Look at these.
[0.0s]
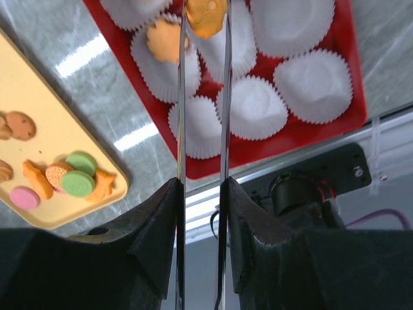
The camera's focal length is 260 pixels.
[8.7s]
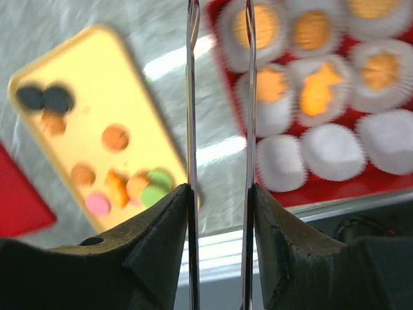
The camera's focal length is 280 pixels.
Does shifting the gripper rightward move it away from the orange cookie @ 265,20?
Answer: No.
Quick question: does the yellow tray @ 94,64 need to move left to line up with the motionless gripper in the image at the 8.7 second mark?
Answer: No.
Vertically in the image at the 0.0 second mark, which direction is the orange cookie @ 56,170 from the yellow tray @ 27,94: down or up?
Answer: down
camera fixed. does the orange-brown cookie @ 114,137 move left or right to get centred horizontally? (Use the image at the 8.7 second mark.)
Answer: right
